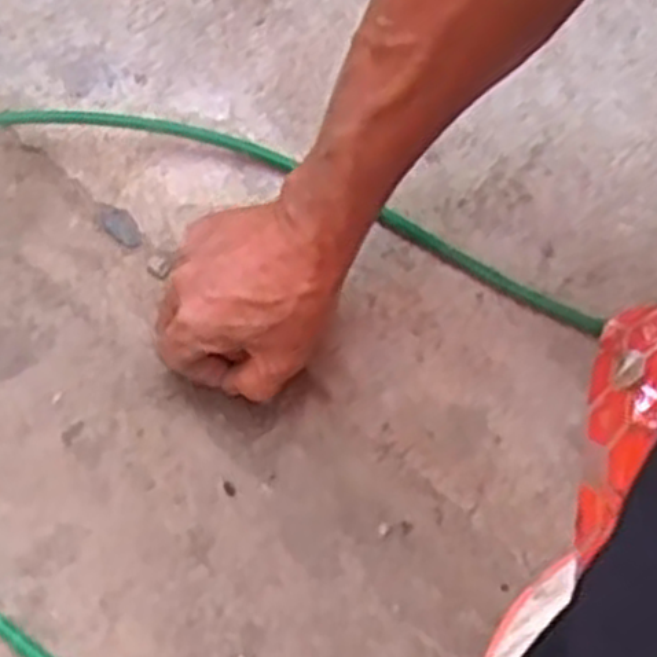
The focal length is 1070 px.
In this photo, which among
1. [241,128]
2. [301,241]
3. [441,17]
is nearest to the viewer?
[441,17]

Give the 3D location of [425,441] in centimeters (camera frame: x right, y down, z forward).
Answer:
(5.5, 6.5, 65.5)

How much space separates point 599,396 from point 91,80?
0.39 meters

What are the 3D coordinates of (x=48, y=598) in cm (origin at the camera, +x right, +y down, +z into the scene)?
(-15.0, 14.4, 58.0)

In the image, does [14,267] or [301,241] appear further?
[14,267]

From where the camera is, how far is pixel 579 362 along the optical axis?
65.3 centimetres

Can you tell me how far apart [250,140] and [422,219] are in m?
0.12

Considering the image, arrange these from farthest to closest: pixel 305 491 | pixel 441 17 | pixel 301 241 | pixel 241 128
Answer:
1. pixel 241 128
2. pixel 305 491
3. pixel 301 241
4. pixel 441 17

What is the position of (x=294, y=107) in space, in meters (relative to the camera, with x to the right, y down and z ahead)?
(-0.022, -0.148, 0.714)

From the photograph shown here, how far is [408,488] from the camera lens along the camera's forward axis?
649 mm

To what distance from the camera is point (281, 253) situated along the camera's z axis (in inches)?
22.92

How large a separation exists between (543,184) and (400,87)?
0.21 meters

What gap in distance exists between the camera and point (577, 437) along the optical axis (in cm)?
64.3

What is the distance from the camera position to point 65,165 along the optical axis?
2.375ft

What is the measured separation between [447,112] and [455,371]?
0.17 metres

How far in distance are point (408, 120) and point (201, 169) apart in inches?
8.21

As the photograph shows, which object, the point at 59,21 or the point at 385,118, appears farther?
the point at 59,21

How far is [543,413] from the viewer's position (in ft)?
2.13

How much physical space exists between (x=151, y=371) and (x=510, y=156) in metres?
0.27

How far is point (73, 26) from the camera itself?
0.75 m

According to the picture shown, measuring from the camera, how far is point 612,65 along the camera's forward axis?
0.74 m

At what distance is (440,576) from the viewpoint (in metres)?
0.63

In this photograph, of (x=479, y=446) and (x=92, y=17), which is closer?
(x=479, y=446)
